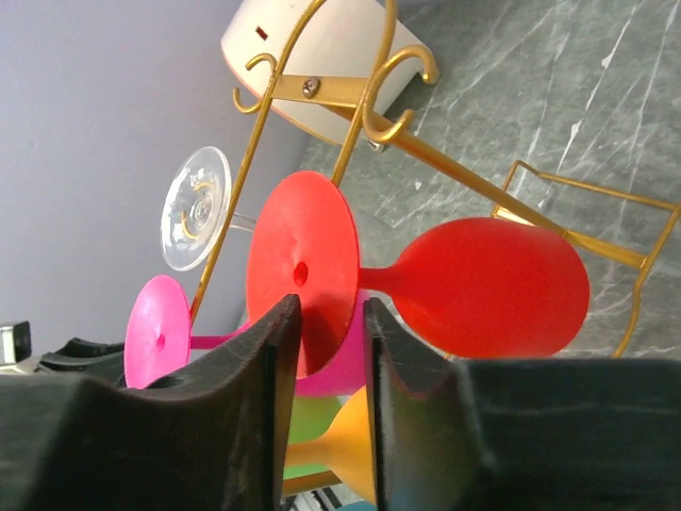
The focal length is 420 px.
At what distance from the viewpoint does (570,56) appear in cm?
45.1

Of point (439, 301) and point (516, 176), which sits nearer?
point (439, 301)

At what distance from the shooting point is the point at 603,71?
421mm

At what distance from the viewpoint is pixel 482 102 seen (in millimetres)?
526

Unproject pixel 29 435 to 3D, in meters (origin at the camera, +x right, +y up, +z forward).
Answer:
(-0.024, -0.014, 0.031)

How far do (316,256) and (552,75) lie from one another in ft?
1.438

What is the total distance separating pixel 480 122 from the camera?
1.715ft

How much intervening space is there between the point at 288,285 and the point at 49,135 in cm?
64.9

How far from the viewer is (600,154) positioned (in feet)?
1.333

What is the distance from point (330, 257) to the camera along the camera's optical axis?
0.488 ft

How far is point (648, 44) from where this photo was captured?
1.296ft

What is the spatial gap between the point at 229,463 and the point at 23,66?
733mm

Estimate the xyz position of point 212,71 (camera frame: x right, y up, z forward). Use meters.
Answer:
(-0.234, 0.310, 0.714)

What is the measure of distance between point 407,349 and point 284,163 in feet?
2.624

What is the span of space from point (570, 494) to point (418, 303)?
5.42 inches

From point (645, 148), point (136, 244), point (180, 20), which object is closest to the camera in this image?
point (645, 148)

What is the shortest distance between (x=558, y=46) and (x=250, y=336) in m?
0.513

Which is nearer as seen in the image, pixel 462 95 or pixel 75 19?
pixel 462 95

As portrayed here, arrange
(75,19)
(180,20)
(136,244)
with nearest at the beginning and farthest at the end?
(75,19) → (180,20) → (136,244)

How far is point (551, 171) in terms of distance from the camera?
0.440 metres

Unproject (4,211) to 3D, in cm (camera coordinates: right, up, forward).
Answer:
(-51.6, 6.2, 62.1)

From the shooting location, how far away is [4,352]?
1.418 feet

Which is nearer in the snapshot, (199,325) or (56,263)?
(56,263)
